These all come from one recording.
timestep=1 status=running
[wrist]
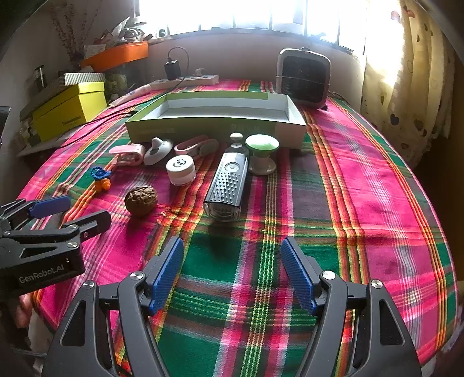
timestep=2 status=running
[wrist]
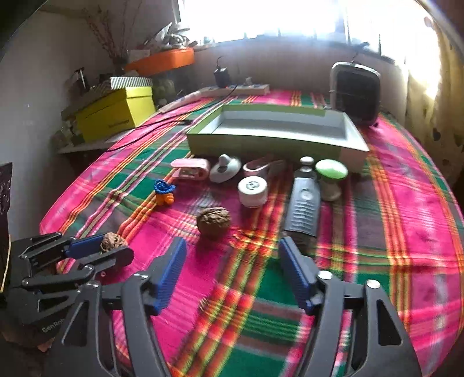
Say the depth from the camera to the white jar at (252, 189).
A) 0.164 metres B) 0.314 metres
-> A) 0.164 metres
